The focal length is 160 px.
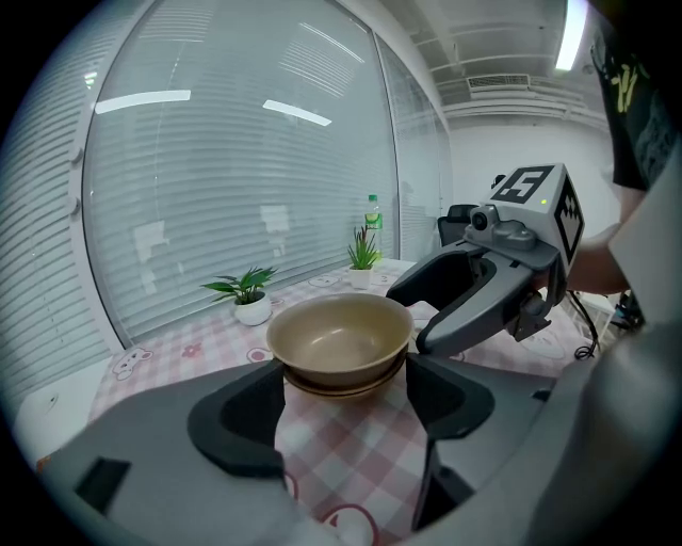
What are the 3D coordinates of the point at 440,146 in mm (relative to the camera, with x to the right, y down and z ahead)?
(1192, -1575, 1465)

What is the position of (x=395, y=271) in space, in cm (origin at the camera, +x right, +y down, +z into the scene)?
(16.0, -1.3, 47.1)

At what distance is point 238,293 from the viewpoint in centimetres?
23.0

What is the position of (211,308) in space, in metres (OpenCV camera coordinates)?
(-0.293, 0.074, 0.298)

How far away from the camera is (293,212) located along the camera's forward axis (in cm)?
42.0

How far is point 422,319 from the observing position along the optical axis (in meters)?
0.233

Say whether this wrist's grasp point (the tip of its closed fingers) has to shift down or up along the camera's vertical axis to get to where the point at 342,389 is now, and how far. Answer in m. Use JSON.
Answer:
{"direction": "down", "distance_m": 0.024}

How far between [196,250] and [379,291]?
0.404 metres

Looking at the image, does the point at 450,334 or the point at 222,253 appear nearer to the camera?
the point at 450,334

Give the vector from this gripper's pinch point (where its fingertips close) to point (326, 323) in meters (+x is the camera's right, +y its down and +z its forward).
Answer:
(-0.024, -0.007, 0.042)

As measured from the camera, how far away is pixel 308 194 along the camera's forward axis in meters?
0.441

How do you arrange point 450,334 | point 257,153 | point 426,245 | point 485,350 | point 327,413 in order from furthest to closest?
1. point 426,245
2. point 257,153
3. point 485,350
4. point 327,413
5. point 450,334

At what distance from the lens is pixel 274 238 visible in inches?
15.60

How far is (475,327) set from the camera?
0.260 feet

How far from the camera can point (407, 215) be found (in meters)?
0.911

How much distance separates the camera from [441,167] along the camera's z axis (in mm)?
1503

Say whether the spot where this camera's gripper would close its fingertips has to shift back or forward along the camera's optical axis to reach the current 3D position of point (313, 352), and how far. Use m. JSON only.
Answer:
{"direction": "forward", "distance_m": 0.026}

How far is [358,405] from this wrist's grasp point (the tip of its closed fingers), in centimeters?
6.4

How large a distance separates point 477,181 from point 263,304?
328.1cm

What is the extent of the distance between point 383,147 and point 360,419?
3.077 feet

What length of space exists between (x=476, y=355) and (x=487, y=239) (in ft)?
0.444

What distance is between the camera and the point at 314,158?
16.76 inches

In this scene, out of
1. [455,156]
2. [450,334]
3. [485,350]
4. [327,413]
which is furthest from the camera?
[455,156]

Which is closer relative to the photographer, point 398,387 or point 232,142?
point 398,387

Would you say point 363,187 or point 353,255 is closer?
point 353,255

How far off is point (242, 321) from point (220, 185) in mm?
294

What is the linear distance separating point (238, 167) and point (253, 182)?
50 millimetres
